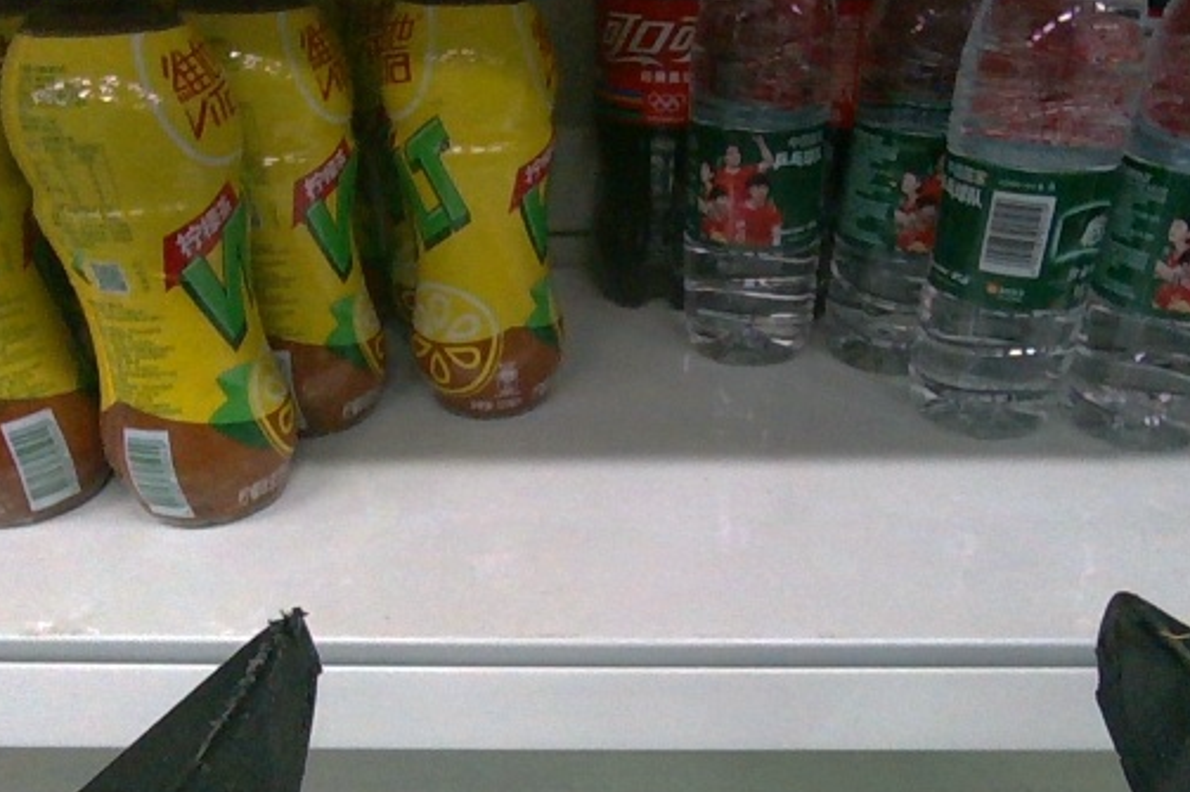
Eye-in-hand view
The real-world length of the yellow label at pixel <124, 126> comes to approximately 12.0cm.
The distance from the camera to the yellow label at pixel <124, 126> is 27.3cm.
